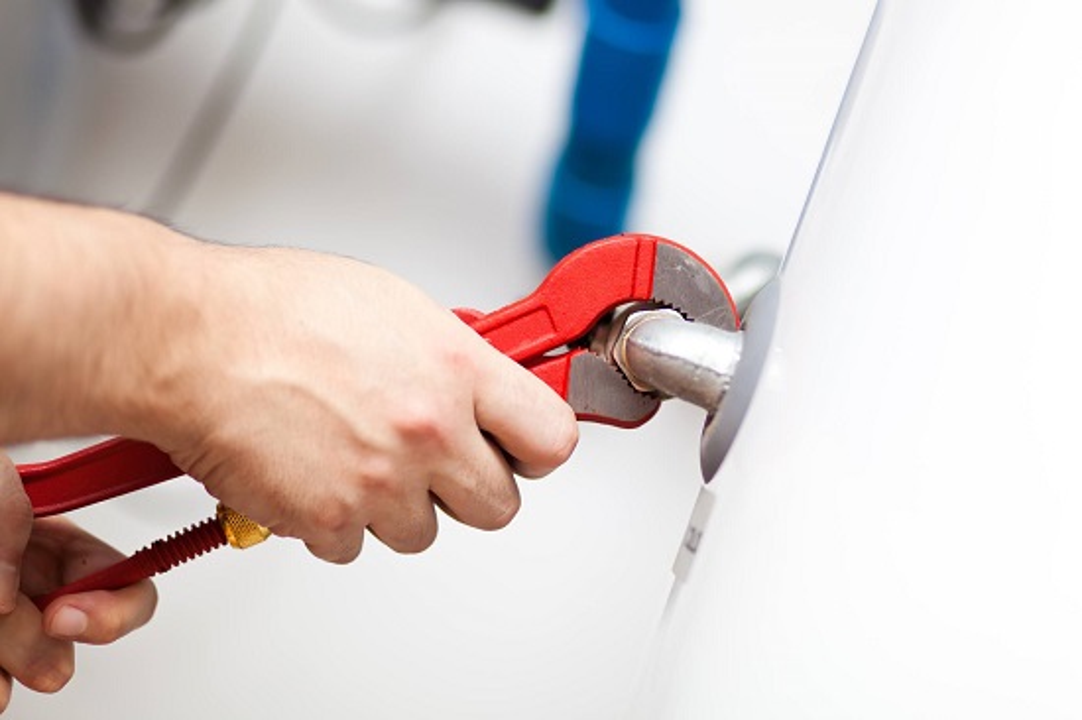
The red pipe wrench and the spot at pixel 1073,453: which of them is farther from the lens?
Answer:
red pipe wrench
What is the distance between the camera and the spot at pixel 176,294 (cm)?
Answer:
64.9
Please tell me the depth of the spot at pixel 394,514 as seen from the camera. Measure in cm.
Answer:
70.1
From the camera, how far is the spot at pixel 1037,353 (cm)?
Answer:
56.9
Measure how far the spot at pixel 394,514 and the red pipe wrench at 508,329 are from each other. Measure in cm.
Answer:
7.3
